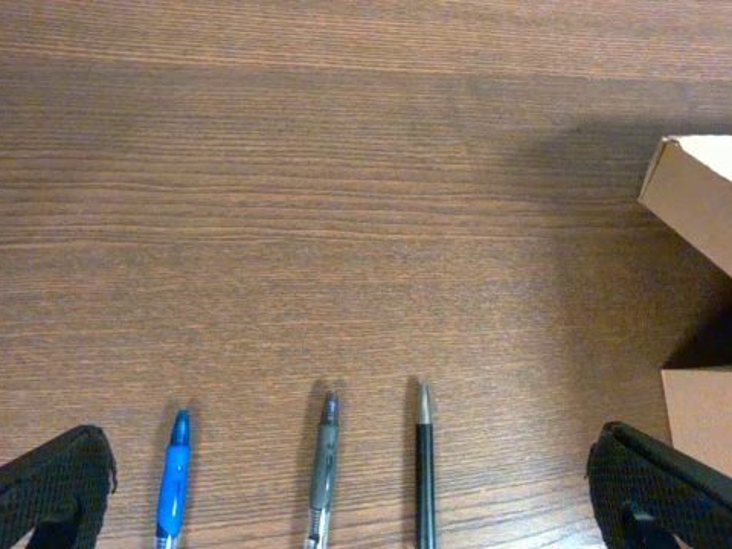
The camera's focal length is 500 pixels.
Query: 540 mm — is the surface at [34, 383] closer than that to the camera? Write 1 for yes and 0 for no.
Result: 1
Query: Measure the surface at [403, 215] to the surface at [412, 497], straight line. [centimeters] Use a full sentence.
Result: The direct distance between the surface at [403, 215] and the surface at [412, 497] works out to 15.1 cm.
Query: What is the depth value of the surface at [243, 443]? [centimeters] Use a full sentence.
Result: Measured from the camera, the surface at [243, 443] is 24.7 cm away.
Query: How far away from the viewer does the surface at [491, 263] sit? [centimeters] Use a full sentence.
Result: The estimated depth of the surface at [491, 263] from the camera is 28.5 cm.
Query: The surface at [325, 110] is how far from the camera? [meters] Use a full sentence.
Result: Measured from the camera, the surface at [325, 110] is 0.286 m away.
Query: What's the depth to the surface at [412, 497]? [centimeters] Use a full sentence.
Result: Seen from the camera, the surface at [412, 497] lies at a depth of 25.5 cm.
